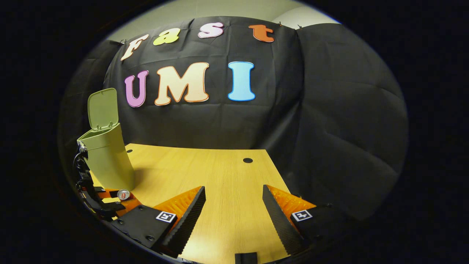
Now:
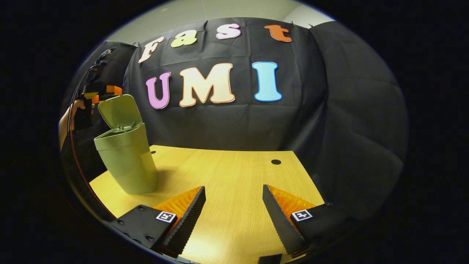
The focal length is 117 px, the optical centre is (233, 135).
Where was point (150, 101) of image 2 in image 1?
[127, 99]
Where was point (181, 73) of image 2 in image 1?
[158, 72]
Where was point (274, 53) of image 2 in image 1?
[253, 53]
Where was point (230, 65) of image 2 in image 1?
[206, 64]
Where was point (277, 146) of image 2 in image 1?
[249, 144]
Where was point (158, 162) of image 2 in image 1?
[134, 161]
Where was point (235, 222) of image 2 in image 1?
[207, 219]
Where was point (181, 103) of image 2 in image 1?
[156, 102]
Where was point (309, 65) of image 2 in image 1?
[287, 66]
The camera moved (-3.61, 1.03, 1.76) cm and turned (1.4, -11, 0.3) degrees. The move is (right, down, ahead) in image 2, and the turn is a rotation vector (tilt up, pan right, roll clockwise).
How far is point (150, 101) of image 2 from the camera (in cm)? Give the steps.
Same point in image 1: (127, 99)
Lens distortion: too large to triangulate
Depth by eye ~ 78.9 cm
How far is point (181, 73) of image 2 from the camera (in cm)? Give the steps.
Same point in image 1: (158, 72)
Lens distortion: too large to triangulate
Depth by eye ~ 69.7 cm
